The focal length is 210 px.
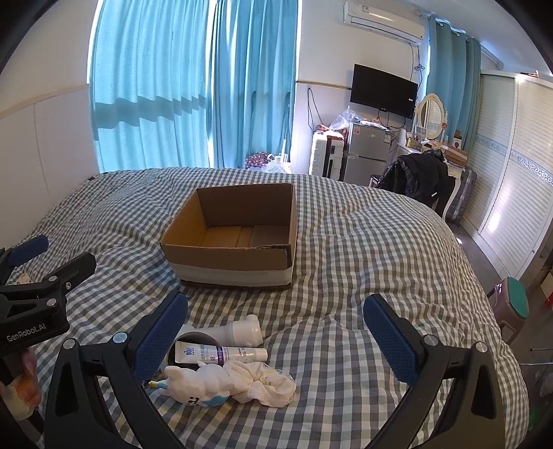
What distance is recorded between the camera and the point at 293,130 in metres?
2.077

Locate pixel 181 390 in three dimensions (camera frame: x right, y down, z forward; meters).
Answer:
(-0.085, 0.142, 0.138)

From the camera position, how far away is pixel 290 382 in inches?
7.02

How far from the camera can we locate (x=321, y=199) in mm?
593

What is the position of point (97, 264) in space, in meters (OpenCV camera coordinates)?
(-0.361, 0.065, 0.316)

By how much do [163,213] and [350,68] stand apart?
2161 mm

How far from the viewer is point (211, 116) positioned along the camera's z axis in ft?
6.614

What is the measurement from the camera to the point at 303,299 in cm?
33.7

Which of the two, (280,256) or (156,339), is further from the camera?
(280,256)

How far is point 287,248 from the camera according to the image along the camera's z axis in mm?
297

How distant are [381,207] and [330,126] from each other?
157.9 cm

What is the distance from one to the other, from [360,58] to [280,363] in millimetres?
2415

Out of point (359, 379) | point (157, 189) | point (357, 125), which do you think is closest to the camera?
point (359, 379)

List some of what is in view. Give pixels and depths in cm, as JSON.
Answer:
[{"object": "white scrunchie", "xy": [264, 383], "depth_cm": 18.1}, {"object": "white tube", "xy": [221, 353], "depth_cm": 21.8}, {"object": "white bottle", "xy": [242, 330], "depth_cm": 26.1}, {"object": "white plush toy", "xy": [199, 382], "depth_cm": 14.9}]

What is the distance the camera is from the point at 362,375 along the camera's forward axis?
0.586 feet

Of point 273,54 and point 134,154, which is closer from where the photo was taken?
point 134,154

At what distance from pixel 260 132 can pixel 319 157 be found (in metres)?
0.850

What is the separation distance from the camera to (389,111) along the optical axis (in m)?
1.703
